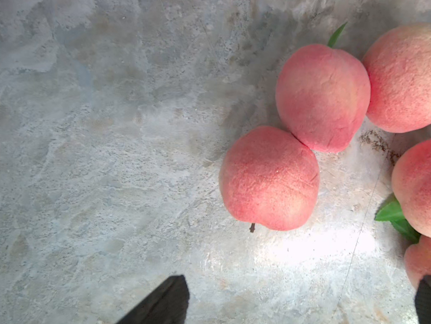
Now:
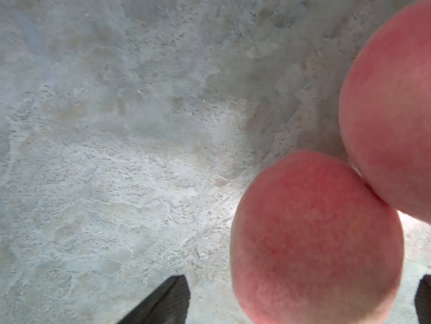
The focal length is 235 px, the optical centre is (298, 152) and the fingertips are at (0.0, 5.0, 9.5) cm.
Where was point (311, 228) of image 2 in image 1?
[264, 149]
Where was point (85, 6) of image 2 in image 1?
[122, 57]
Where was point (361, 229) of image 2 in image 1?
[290, 149]
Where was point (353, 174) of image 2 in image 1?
[284, 130]
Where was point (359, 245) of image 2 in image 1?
[289, 155]
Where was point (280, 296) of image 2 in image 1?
[251, 185]
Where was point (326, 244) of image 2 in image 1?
[272, 155]
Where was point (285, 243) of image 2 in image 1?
[252, 157]
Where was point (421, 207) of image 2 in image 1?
[311, 129]
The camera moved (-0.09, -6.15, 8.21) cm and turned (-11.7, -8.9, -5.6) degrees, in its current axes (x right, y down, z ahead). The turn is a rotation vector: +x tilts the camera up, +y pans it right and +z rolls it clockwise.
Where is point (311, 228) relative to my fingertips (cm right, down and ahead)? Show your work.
In image 1: (264, 149)
Lens distortion: small
With the camera's turn undone = (264, 149) rotated by (11.7, 8.9, 5.6) degrees = (303, 99)
Parallax in y = 99 - 228 = -129 px
Pixels from centre = 99 - 152 = -53 px
Depth = (focal length * move down - pixels from centre * move ahead) / parallax = (235 * (-6.15) - (-53) * 8.21) / (-129) = (-1445.25 - (-435.13)) / (-129) = -1010.12 / (-129) = 7.8 cm
Right of the camera ≈ 0.4 cm
Down from the camera ≈ 2.4 cm
From the fingertips = (right, down, depth) - fingertips = (0.4, 2.4, 7.8) - (0.0, 5.0, 9.5) = (0.4, -2.6, -1.7) cm
Would the fingertips close on that exact spot? no
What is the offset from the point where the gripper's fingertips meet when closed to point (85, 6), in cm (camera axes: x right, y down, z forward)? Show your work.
In image 1: (122, 57)
Lens distortion: small
With the camera's turn undone = (122, 57) rotated by (11.7, 8.9, 5.6) degrees = (170, -8)
Parallax in x = 170 - 85 = 85 px
Pixels from centre = 170 - 298 = -128 px
Depth = (focal length * move right - pixels from centre * move ahead) / parallax = (235 * (-0.09) - (-128) * 8.21) / 85 = (-21.15 - (-1050.88)) / 85 = 1029.73 / 85 = 12.1 cm
Right of the camera ≈ -11.0 cm
Down from the camera ≈ -7.1 cm
From the fingertips = (right, down, depth) - fingertips = (-11.0, -7.1, 12.1) - (0.0, 5.0, 9.5) = (-11.0, -12.1, 2.6) cm
Would the fingertips close on that exact spot? no
